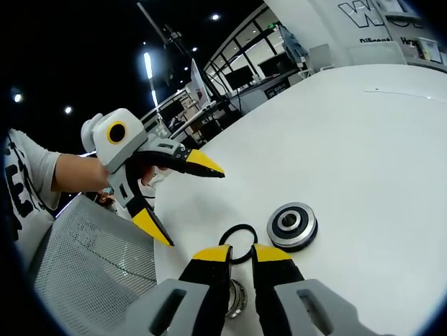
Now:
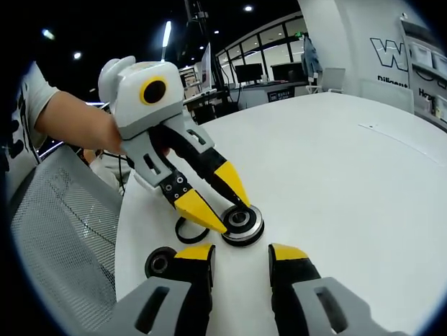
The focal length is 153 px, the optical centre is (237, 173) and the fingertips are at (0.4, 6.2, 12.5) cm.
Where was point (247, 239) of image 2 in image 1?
[304, 242]
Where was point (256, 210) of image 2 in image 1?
[305, 207]
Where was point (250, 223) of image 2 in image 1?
[303, 224]
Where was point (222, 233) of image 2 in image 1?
[273, 241]
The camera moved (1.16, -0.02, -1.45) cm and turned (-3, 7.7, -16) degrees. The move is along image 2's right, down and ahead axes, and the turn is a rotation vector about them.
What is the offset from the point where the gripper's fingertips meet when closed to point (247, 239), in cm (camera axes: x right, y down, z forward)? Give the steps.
Match in image 1: (304, 242)
Lens distortion: too large to triangulate
Depth ≈ 12.5 cm
Right of the camera ≈ 0.9 cm
Down from the camera ≈ 5.9 cm
Offset = (right, down, depth) − fingertips = (0.9, 5.9, 12.5) − (0.4, 6.2, 12.5) = (0.5, -0.3, 0.0) cm
Would closing now pinch that exact spot? yes
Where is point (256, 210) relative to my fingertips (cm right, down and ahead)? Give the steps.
Match in image 1: (305, 207)
Lens distortion: too large to triangulate
Depth ≈ 14.3 cm
Right of the camera = (x − centre x) × depth ÷ focal length = (256 − 237) × 14.3 ÷ 153 = 1.8 cm
Down from the camera = (y − centre y) × depth ÷ focal length = (210 − 173) × 14.3 ÷ 153 = 3.5 cm
Offset = (right, down, depth) − fingertips = (1.8, 3.5, 14.3) − (0.4, 6.2, 12.5) = (1.4, -2.7, 1.8) cm
Would closing now pinch that exact spot? no
